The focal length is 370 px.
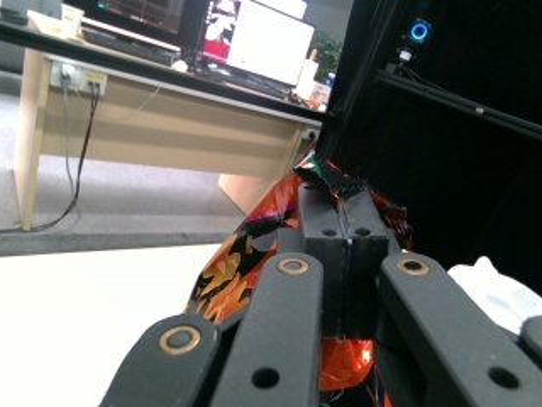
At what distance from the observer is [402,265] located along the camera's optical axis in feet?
0.246

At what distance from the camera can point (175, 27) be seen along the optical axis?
69.92 inches

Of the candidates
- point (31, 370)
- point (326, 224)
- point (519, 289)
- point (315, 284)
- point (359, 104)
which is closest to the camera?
point (315, 284)

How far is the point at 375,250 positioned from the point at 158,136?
161.4cm

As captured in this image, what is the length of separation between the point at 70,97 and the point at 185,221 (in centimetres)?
87.3

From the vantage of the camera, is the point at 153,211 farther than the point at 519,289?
Yes

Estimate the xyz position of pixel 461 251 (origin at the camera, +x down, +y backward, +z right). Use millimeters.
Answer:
(175, -1288, 690)

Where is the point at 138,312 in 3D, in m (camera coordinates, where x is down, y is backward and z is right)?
(0.118, -0.406, -0.143)

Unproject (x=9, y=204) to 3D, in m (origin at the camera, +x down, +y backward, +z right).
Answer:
(0.003, -1.617, -1.108)

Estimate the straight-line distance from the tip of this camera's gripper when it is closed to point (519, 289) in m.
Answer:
0.439

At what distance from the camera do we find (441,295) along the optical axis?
0.065 m

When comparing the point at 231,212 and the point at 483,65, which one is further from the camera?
the point at 231,212

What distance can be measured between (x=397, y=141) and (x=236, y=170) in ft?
2.724

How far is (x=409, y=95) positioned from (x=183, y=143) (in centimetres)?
99.0

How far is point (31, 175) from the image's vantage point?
1.441 m

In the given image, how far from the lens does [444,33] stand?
1360mm

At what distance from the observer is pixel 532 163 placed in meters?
1.116

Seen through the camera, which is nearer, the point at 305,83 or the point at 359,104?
the point at 359,104

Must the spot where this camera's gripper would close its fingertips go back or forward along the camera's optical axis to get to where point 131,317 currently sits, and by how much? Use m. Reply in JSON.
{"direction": "forward", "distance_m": 0.284}

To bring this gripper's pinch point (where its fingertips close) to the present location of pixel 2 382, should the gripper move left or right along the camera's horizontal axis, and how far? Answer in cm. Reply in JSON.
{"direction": "left", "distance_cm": 22.6}

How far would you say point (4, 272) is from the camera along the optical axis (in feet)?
1.320

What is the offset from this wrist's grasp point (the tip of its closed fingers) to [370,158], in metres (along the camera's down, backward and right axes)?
(-0.206, -1.492, 0.423)

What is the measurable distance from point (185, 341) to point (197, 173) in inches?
105.03

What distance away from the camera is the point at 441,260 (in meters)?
1.348

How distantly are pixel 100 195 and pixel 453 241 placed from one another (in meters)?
1.696

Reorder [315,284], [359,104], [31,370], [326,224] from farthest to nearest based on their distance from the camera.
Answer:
[359,104], [31,370], [326,224], [315,284]

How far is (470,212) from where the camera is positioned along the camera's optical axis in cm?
126.5
